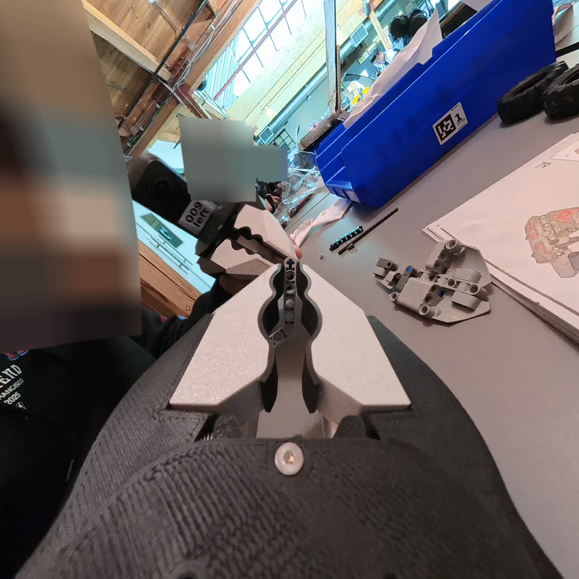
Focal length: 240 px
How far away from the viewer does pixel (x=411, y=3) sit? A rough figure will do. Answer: 404 cm
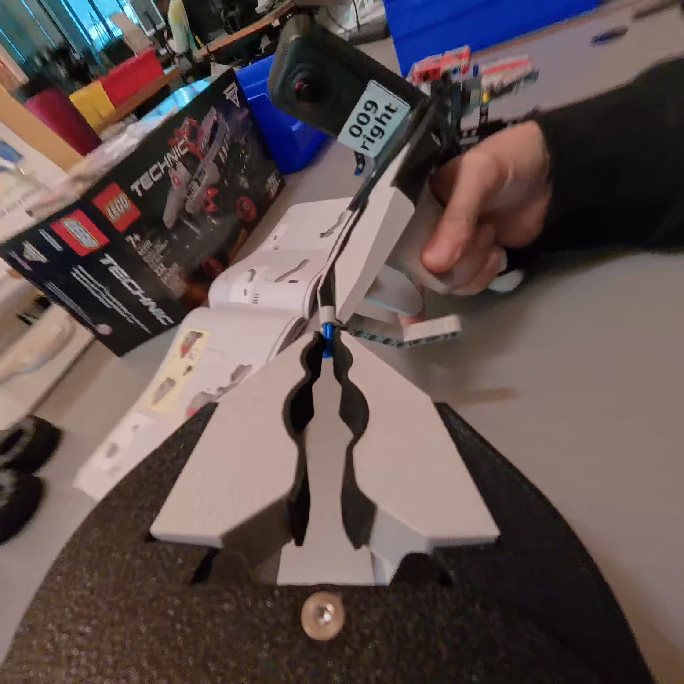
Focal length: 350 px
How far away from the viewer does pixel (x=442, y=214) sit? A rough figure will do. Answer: 21 cm
